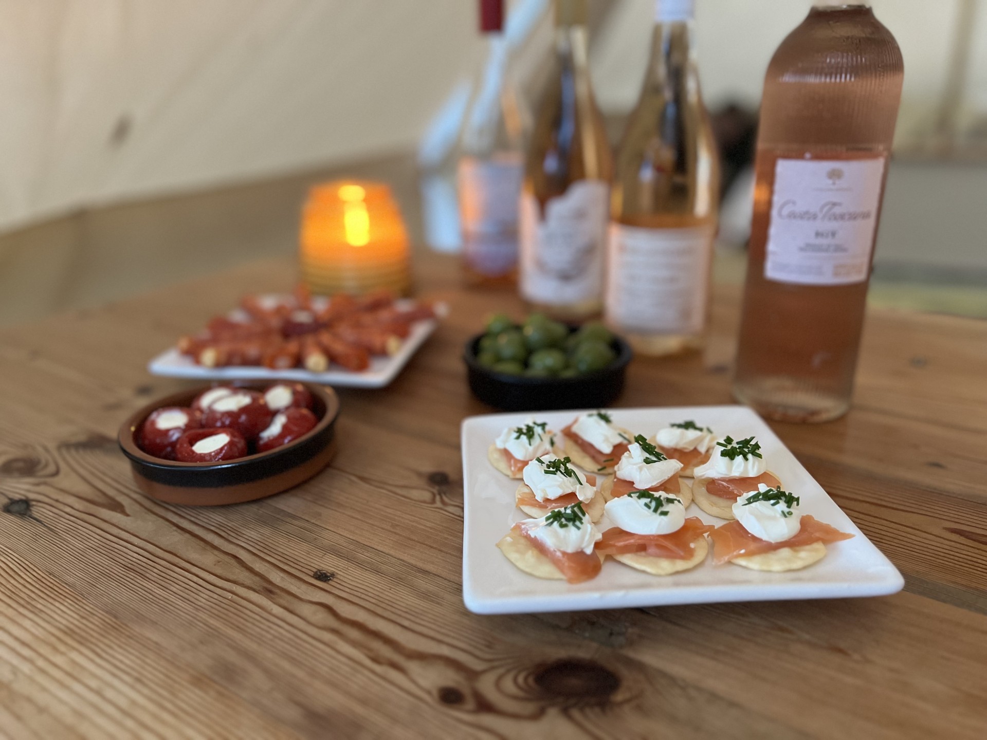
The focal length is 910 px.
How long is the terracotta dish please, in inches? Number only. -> 4.2
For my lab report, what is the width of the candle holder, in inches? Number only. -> 3.9
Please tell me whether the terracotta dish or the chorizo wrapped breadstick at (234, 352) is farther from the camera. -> chorizo wrapped breadstick
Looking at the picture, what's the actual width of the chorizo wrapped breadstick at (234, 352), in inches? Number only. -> 0.6
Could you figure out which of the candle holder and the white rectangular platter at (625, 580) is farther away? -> candle holder
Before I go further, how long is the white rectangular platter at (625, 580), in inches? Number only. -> 7.1
